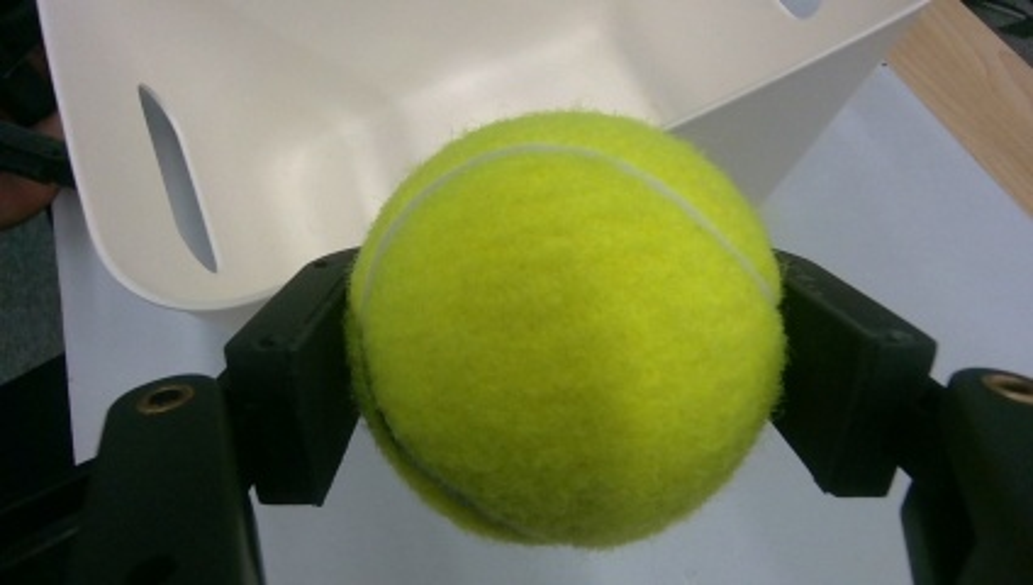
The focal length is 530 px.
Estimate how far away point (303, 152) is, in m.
0.30
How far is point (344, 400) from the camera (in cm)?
8.6
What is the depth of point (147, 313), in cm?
28.5
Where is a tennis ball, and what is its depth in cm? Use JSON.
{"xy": [566, 322], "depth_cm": 6.8}
